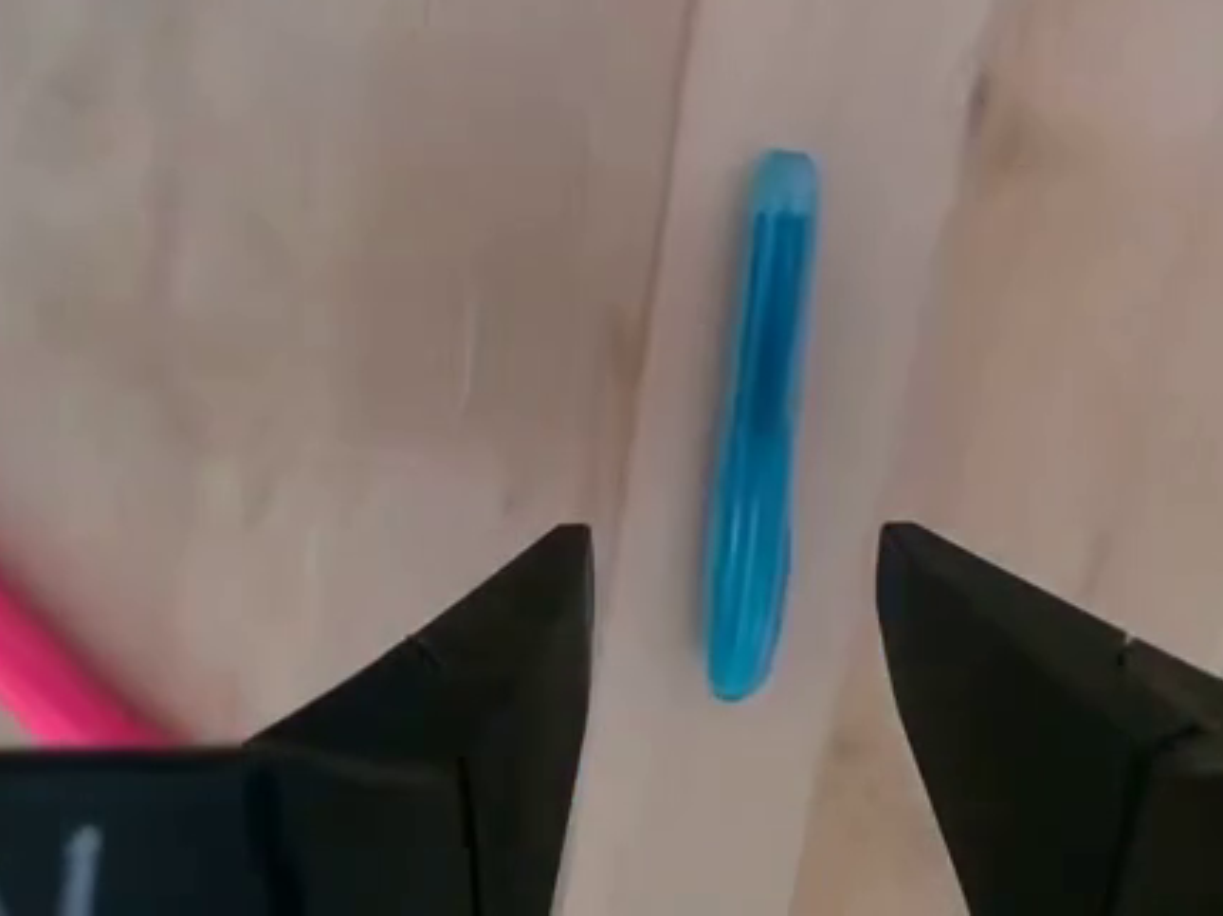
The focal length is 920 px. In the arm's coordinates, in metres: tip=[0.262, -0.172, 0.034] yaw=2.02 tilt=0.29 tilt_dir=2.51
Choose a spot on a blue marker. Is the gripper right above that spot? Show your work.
Blue marker: at (749, 504)
Where the gripper would land: (657, 480)
Offset right in the picture ~ 0.014 m
Offset up in the picture ~ -0.003 m
Picture right, in the arm's axes = (cos(yaw), sin(yaw)) = (cos(2.02), sin(2.02)) = (-0.434, 0.901)
Picture up, in the arm's axes = (-sin(yaw), cos(yaw)) = (-0.901, -0.434)
Move = offset right * picture right + offset up * picture up = 0.014 * (-0.434, 0.901) + (-0.003) * (-0.901, -0.434) = (-0.003, 0.014) m
Goal = tip + move = (0.262, -0.172) + (-0.003, 0.014) = (0.259, -0.158) m
Length of the move = sqrt((-0.003)**2 + 0.014**2) = 0.014 m
Lined up (within 0.02 m)? 0.014 < 0.02, so yes
